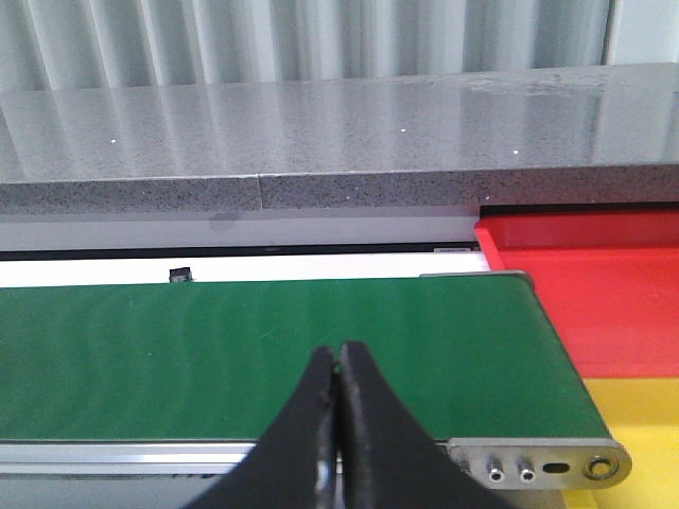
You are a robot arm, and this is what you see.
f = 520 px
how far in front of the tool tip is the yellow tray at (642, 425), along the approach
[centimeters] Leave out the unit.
16.9
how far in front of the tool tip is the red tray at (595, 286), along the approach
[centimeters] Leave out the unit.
33.0
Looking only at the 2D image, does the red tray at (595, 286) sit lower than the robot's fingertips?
no
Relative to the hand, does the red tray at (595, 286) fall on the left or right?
right
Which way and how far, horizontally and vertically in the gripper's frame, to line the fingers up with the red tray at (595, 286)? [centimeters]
right: 22.6, down: 13.1
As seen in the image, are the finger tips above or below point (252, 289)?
below
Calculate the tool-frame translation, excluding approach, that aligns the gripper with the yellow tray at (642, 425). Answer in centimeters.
right: 18.5, down: 15.0
